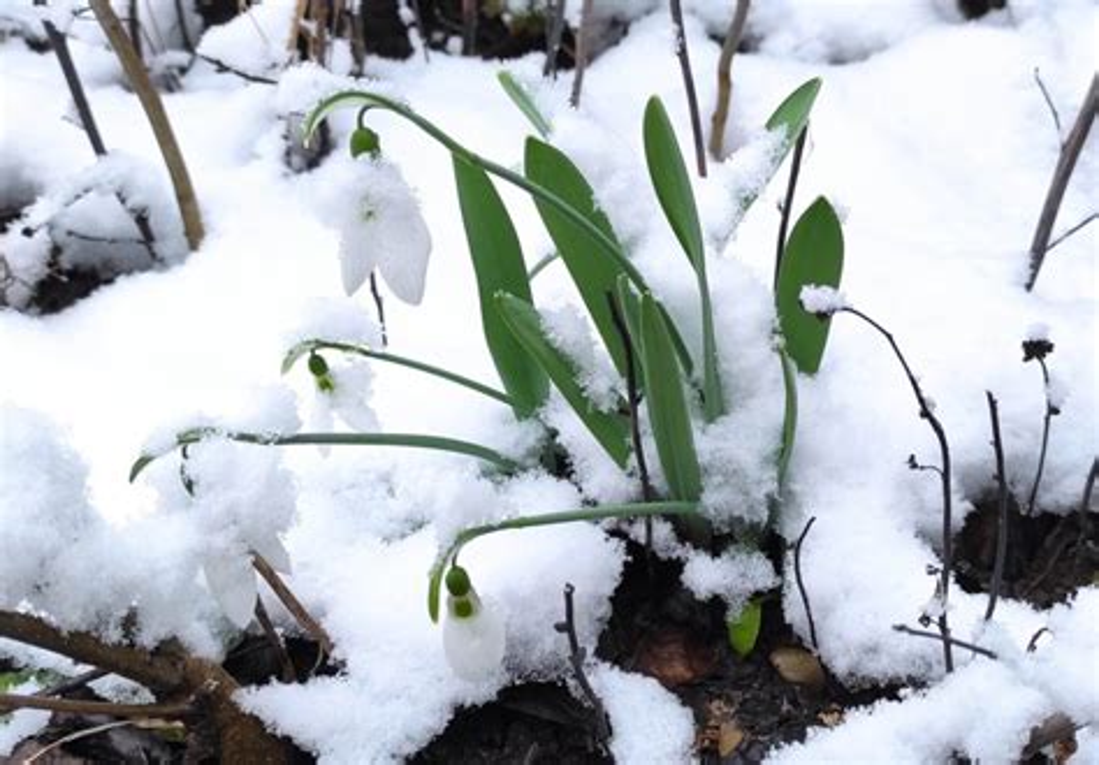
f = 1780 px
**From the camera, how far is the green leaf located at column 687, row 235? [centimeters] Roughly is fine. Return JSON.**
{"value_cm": 32}

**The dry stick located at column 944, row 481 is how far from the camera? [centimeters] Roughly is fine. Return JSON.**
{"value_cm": 31}

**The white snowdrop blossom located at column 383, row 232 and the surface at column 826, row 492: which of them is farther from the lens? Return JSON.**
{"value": "surface at column 826, row 492"}

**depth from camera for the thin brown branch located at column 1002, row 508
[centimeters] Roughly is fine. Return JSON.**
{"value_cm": 31}

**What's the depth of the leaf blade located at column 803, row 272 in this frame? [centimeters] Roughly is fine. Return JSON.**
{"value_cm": 33}

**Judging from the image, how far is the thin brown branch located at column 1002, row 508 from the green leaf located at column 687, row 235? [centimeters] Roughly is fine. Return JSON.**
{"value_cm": 7}

